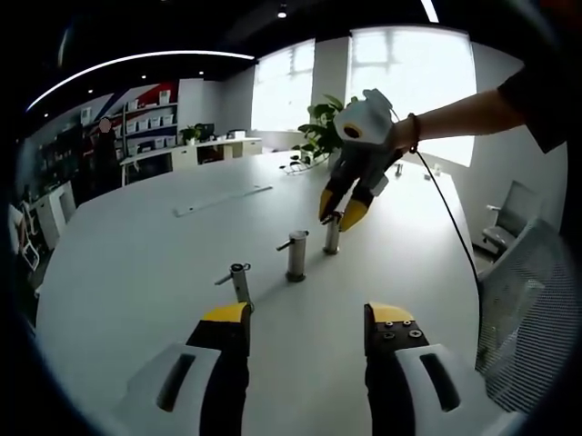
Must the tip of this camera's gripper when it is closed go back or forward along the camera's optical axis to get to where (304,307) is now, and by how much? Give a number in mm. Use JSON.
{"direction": "forward", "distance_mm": 87}

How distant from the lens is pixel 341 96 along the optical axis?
2375 mm

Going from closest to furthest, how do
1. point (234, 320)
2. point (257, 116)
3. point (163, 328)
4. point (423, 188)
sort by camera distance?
point (234, 320) → point (163, 328) → point (423, 188) → point (257, 116)

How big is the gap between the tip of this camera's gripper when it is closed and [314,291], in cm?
11.4

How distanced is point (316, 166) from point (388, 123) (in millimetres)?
718

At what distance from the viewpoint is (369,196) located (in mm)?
252

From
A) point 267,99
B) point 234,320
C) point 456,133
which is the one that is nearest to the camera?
point 234,320

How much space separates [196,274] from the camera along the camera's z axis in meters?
0.229

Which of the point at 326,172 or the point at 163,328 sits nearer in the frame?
the point at 163,328

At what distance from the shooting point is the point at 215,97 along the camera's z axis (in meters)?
4.426

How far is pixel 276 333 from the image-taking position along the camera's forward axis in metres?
0.168

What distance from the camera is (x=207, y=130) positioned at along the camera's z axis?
10.847ft

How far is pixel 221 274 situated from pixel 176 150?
2896mm

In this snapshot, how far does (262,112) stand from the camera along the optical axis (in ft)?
12.568

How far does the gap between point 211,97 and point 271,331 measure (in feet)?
20.333

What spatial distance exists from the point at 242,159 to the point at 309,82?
2.774 meters

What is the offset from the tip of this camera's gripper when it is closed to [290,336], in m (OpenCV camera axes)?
(-0.016, 0.056, 0.051)

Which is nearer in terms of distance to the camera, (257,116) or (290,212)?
(290,212)

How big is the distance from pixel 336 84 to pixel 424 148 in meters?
1.594

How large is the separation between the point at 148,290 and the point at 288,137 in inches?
146.74

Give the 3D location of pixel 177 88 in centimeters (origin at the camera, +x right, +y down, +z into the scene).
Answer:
(-345.1, -366.9, 349.3)

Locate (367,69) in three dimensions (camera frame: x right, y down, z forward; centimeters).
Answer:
(92.0, -215.7, 198.0)

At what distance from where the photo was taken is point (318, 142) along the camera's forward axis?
783 mm

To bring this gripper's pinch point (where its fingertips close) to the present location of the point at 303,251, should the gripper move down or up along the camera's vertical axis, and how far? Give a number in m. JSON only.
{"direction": "up", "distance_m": 0.024}

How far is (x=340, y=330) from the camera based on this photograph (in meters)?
0.175

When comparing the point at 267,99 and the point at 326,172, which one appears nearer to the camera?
the point at 326,172

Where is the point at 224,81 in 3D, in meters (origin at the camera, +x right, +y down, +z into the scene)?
(-2.404, -4.282, 4.355)
